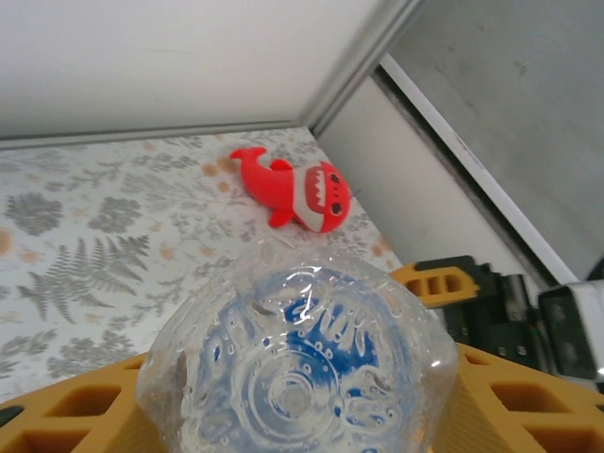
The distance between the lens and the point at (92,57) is 488 mm.
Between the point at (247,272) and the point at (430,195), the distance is 814 mm.
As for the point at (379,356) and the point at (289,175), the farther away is the point at (289,175).
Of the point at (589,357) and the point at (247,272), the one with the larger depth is the point at (589,357).
